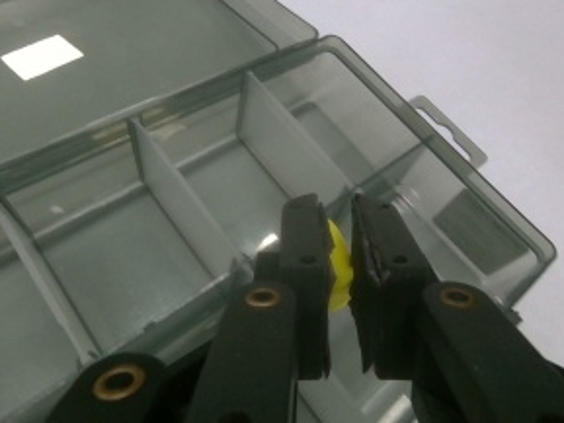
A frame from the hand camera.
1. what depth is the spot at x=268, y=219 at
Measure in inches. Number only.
7.2
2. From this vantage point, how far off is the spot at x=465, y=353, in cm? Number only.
5.7
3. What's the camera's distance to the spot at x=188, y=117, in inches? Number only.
7.7
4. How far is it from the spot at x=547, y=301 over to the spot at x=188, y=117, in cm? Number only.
18.6
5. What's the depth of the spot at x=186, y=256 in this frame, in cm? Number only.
16.7
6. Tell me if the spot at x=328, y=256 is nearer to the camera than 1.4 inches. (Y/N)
N
